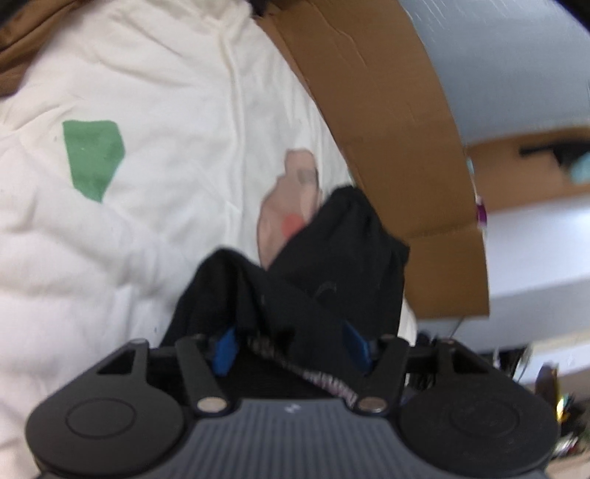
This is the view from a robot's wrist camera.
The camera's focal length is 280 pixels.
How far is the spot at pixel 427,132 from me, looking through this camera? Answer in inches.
Its depth is about 15.3 in.

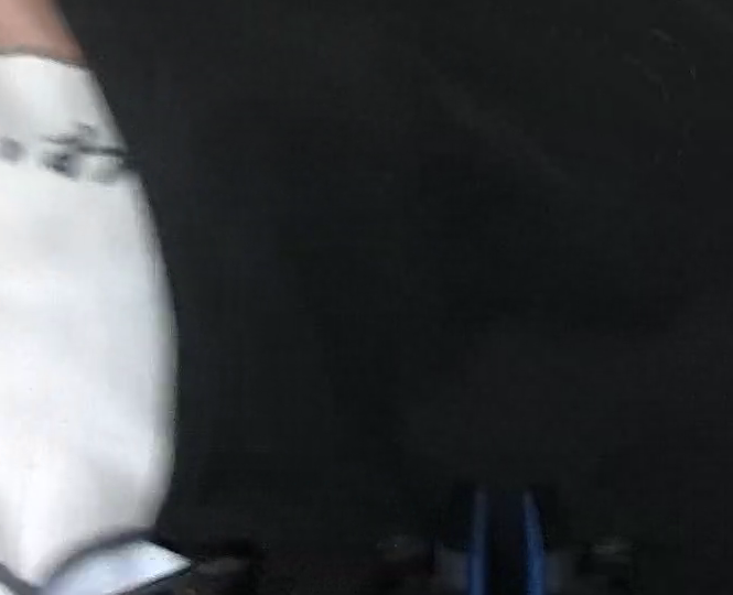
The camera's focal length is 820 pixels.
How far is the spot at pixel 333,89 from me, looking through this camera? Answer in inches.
Its depth is about 8.0 in.

